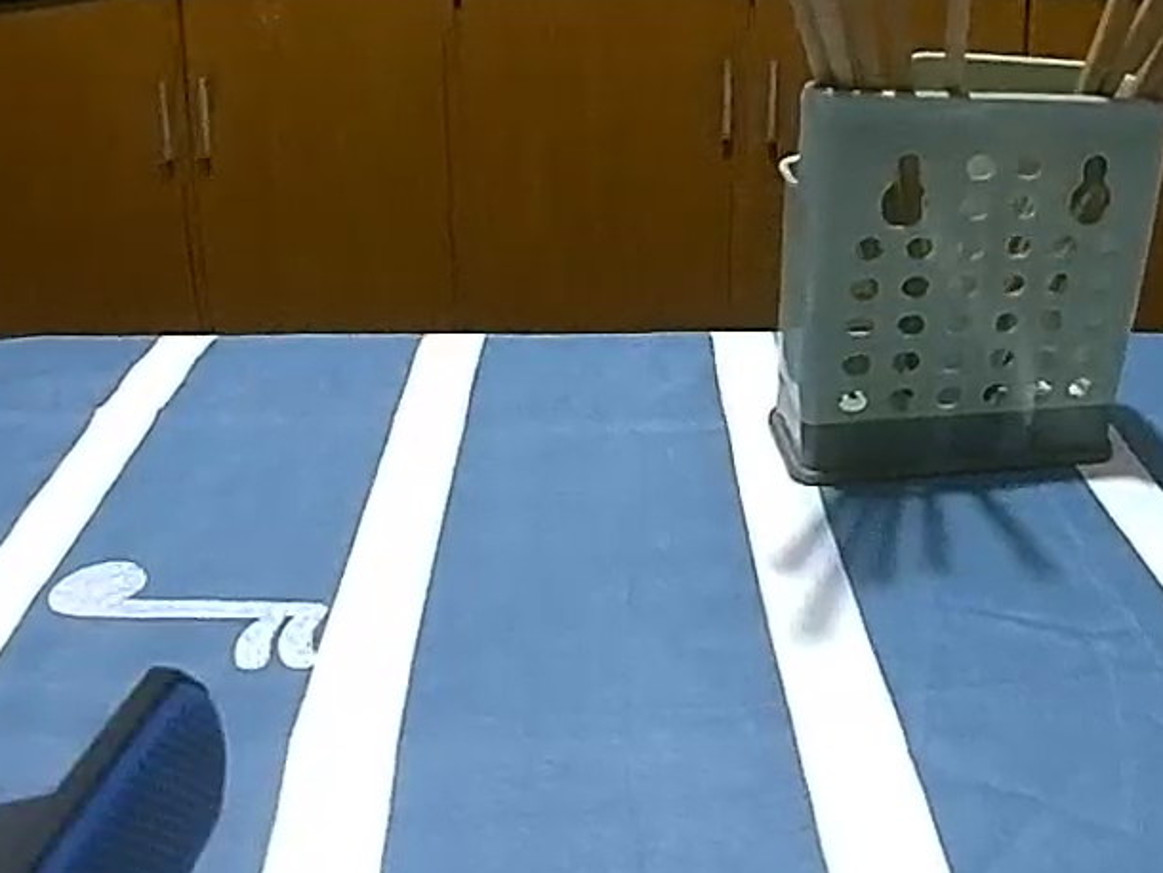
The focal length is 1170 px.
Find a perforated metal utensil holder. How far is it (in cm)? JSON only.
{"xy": [961, 271], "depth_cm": 39.5}
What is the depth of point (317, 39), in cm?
143.6
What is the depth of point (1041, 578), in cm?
36.5
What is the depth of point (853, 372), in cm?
40.9
